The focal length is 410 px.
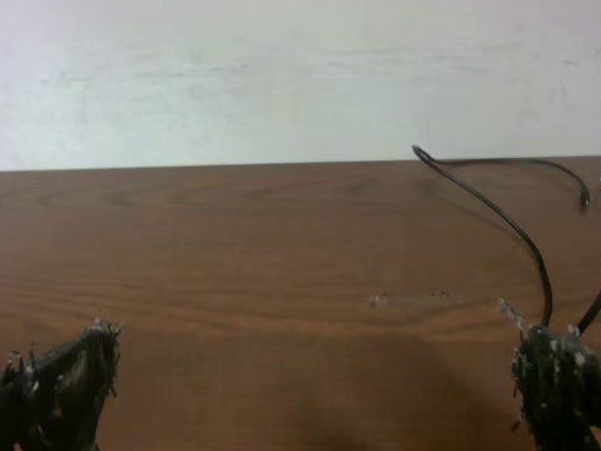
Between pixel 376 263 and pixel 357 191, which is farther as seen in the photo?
pixel 357 191

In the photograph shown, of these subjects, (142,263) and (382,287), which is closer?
(382,287)

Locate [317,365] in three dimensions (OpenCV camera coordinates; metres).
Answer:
(0.013, 0.104, 0.302)

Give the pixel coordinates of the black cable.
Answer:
[508,218]

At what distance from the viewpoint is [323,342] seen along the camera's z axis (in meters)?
0.32

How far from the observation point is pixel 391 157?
0.61 meters

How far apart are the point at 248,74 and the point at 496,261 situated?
1.315 ft

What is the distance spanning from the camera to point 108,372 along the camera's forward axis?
0.09 m

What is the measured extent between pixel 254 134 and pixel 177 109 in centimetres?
12.1

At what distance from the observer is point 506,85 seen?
0.54m

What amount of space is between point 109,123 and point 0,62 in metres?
0.17

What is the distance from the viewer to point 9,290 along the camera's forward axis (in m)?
0.41

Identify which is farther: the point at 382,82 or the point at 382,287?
the point at 382,82

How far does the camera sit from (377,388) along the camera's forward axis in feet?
0.92

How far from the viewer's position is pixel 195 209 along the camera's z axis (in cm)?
52.4

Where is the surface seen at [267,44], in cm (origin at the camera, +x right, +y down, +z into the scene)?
(-4.4, -24.3, 54.4)

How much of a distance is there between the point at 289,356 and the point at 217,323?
0.07 m

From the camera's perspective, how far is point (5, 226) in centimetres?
52.7
